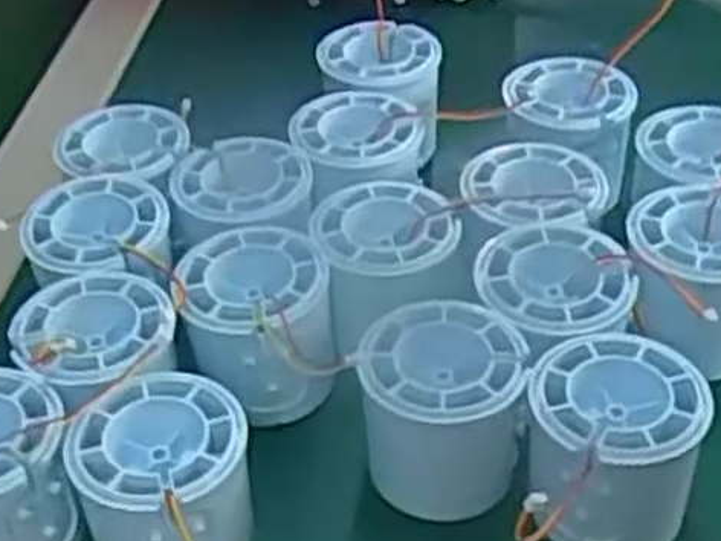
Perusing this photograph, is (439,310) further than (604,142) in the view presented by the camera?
No

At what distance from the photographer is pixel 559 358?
1.264 feet

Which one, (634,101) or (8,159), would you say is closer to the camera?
(634,101)

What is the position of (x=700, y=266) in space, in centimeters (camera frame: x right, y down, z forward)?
(11.8, -0.1, 41.8)

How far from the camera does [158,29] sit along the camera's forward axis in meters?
0.674

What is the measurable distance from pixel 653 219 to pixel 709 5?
0.230 metres

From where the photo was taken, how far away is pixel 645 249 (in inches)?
16.78

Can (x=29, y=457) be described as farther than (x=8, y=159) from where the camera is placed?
No

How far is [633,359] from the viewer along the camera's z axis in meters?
0.386

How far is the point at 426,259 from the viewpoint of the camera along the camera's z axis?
0.430 metres

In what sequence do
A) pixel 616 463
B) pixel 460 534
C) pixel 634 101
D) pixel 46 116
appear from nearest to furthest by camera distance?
pixel 616 463 → pixel 460 534 → pixel 634 101 → pixel 46 116

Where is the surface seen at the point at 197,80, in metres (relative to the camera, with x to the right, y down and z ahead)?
(-0.096, -0.112, 0.703)

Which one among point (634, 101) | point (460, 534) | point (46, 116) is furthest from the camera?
point (46, 116)

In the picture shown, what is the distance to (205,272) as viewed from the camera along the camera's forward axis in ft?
1.390

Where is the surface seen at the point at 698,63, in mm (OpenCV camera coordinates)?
(171, -105, 608)

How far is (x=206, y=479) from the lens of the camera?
0.357 m

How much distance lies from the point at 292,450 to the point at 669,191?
0.556 ft

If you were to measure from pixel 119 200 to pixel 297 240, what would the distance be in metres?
0.077

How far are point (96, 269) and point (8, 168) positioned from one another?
1.253ft

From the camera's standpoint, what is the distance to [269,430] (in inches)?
17.14

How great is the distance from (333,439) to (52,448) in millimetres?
108

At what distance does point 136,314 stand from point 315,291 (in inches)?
2.45

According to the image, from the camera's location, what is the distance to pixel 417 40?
21.08 inches
